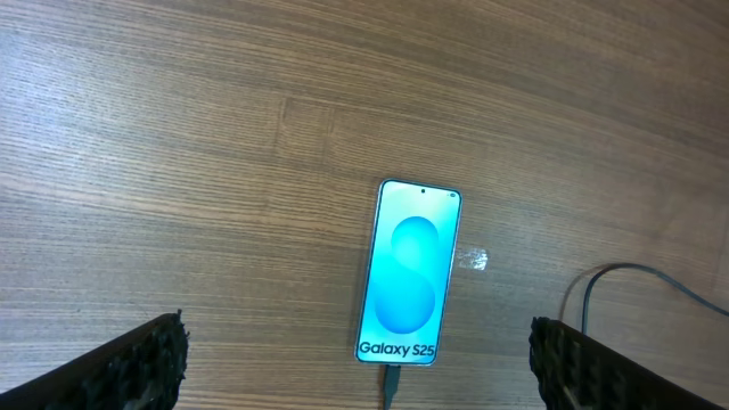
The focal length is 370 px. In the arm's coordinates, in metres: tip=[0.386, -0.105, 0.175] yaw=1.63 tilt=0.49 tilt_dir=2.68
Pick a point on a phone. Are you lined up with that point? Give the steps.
Phone: pixel (418, 206)
Going straight down, the gripper lands at: (298, 242)
Offset right in the image ≈ 0.093 m
Offset up in the image ≈ 0.027 m
Image right, in the arm's axes = (cos(yaw), sin(yaw)) = (cos(1.63), sin(1.63)) = (-0.059, 0.998)
Image up, in the arm's axes = (-sin(yaw), cos(yaw)) = (-0.998, -0.059)
Move = offset right × image right + offset up × image up = 0.093 × (-0.059, 0.998) + 0.027 × (-0.998, -0.059) = (-0.032, 0.091) m
New position = tip + move = (0.386, -0.105) + (-0.032, 0.091) = (0.354, -0.014) m
Distance to move = √((-0.032)² + 0.091²) = 0.096 m
Lined up (within 0.02 m)? 0.096 ≥ 0.02, so no
